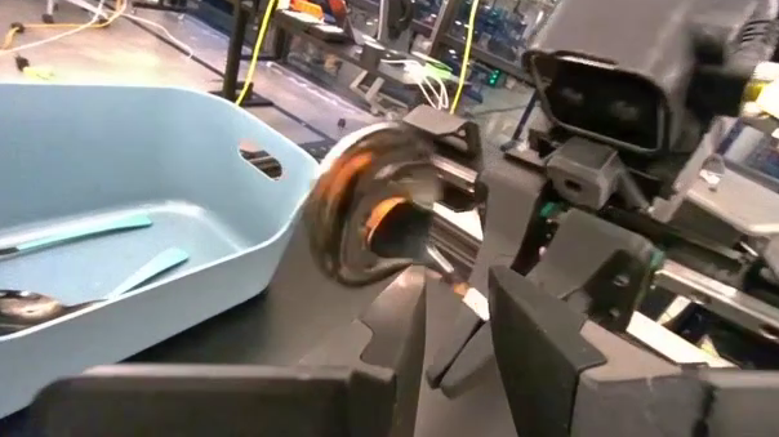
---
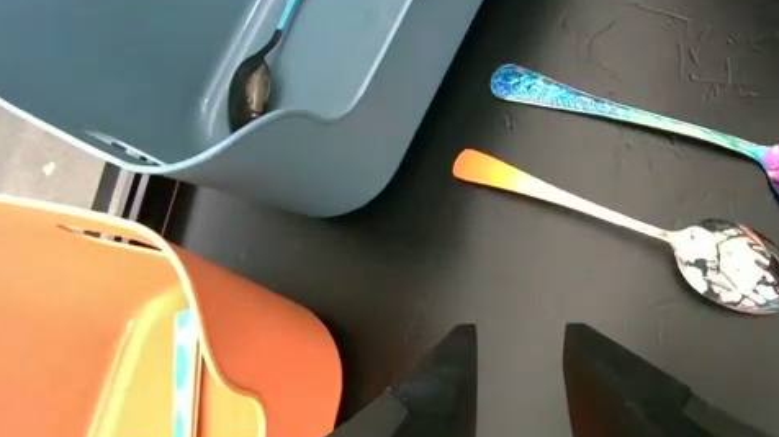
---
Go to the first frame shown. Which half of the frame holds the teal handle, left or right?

left

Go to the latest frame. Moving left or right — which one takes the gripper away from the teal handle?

left

